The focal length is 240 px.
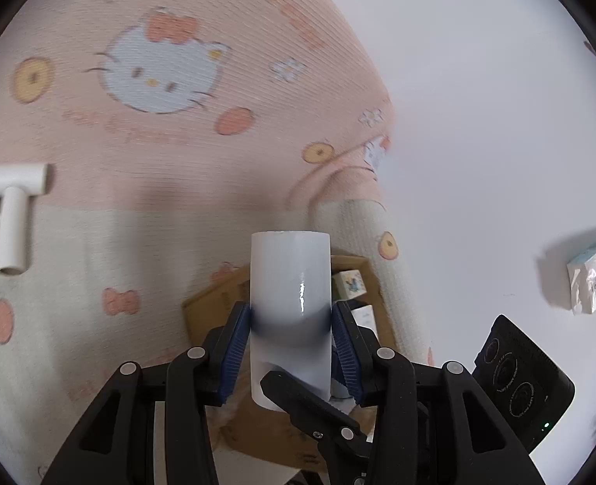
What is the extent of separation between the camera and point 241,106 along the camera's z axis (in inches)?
13.52

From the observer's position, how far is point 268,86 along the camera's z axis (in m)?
0.330

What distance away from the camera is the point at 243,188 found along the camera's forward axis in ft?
1.580

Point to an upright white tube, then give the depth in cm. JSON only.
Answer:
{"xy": [290, 299], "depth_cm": 10.9}

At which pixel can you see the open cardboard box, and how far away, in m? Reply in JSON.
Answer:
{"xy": [218, 303], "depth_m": 0.261}

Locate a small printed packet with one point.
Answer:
[589,281]

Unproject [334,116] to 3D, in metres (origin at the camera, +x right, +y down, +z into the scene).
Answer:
(0.078, -0.267, 0.453)

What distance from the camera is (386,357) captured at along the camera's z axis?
0.072m

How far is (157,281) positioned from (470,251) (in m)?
0.672

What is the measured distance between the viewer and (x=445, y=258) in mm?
523

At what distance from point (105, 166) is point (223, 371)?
1.202ft

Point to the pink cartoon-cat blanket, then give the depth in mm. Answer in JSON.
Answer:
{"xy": [151, 159], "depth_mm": 322}

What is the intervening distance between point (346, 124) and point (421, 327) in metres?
0.466

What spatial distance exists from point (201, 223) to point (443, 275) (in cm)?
57.4

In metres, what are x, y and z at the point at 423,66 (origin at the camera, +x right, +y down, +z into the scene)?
(0.350, -0.490, 0.463)

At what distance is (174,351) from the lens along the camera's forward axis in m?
0.278

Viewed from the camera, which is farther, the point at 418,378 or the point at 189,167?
the point at 189,167

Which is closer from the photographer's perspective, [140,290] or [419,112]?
[140,290]

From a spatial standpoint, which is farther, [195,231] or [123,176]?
[195,231]

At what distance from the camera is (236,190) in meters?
0.473

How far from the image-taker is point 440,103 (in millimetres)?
486
